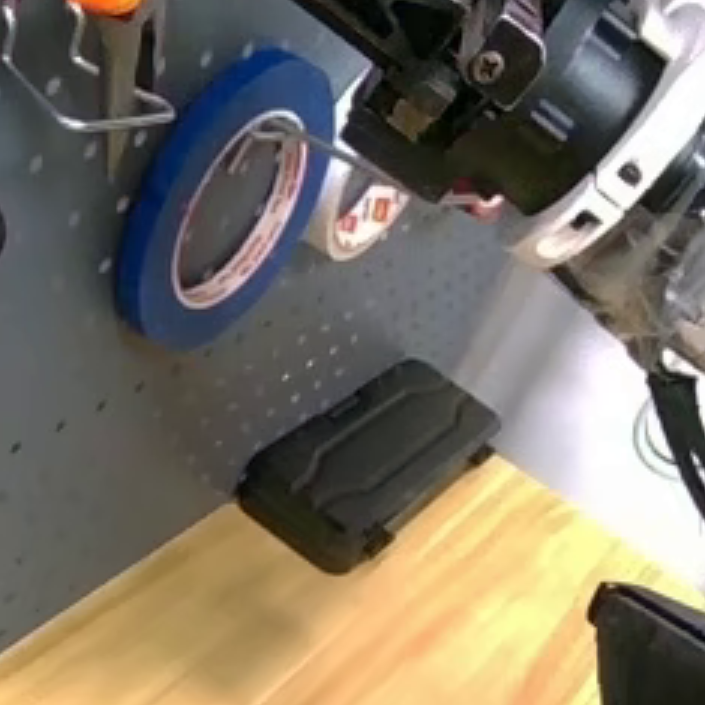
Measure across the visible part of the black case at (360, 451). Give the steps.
True size ≈ 8.1 cm
Opposite edges: (327, 413), (415, 512)
Apparent size = √((415 - 327)² + (512 - 413)²) = 132 px
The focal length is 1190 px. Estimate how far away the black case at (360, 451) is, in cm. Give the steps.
Depth = focal length × true size / apparent size = 1190 × 8.1 / 132 = 73.0 cm
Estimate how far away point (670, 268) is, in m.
0.313
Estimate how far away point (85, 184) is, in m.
0.379
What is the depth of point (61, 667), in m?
0.555
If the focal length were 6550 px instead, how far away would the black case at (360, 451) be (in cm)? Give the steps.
Depth = focal length × true size / apparent size = 6550 × 8.1 / 132 = 401.9 cm
